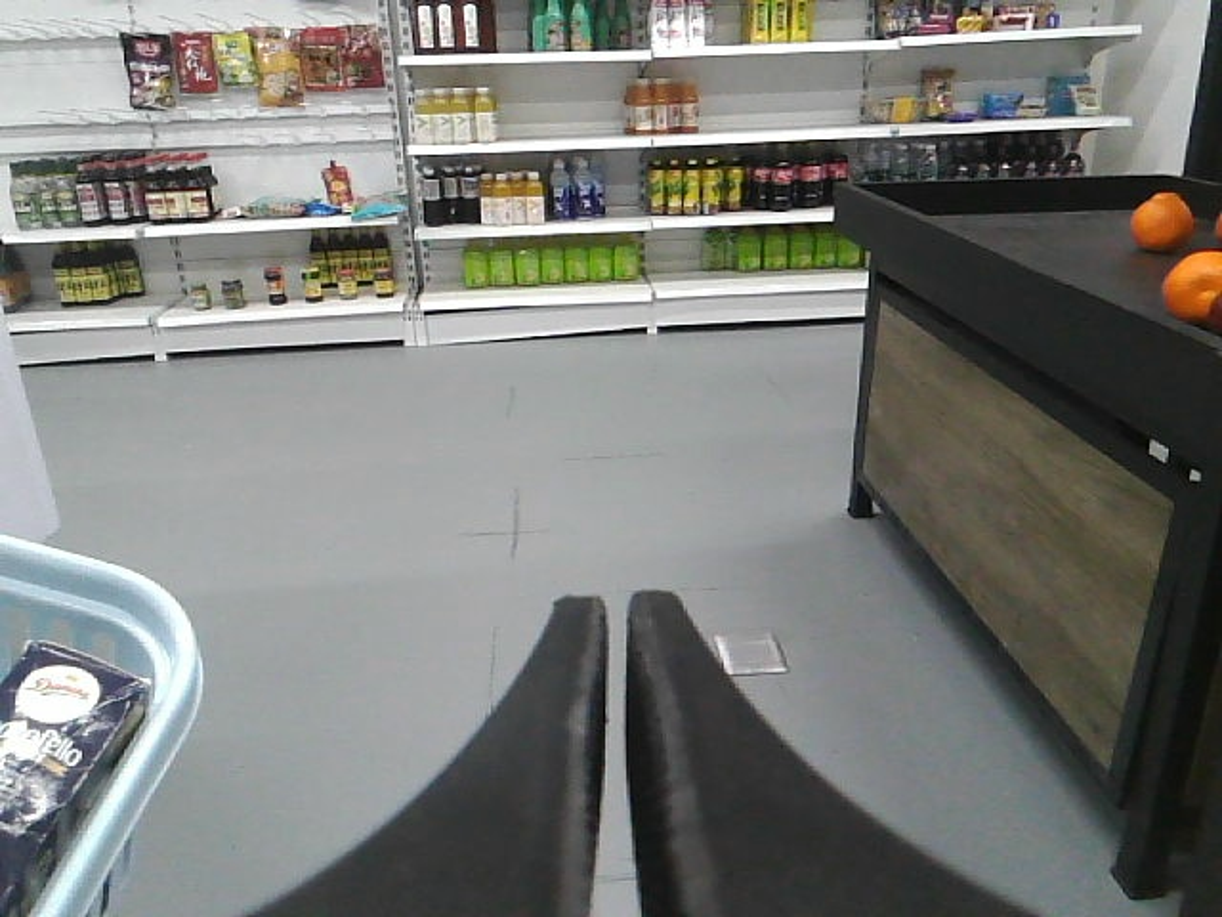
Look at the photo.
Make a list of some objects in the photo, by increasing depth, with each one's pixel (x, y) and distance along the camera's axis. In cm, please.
black snack package: [67, 717]; 30.7 cm
light blue plastic basket: [119, 616]; 36.0 cm
orange fruit: [1192, 291]; 115.9 cm
orange fruit: [1163, 222]; 154.3 cm
hanging snack bag: [147, 58]; 351.8 cm
hanging snack bag: [193, 52]; 354.3 cm
hanging snack bag: [233, 56]; 355.7 cm
hanging snack bag: [277, 48]; 356.3 cm
hanging snack bag: [321, 48]; 358.9 cm
hanging snack bag: [363, 54]; 361.2 cm
white store shelf: [613, 222]; 366.2 cm
white store shelf: [438, 297]; 371.4 cm
white store shelf: [686, 285]; 378.0 cm
green bottle: [625, 249]; 378.7 cm
green bottle: [552, 270]; 379.5 cm
green bottle: [747, 241]; 384.8 cm
green bottle: [776, 241]; 386.1 cm

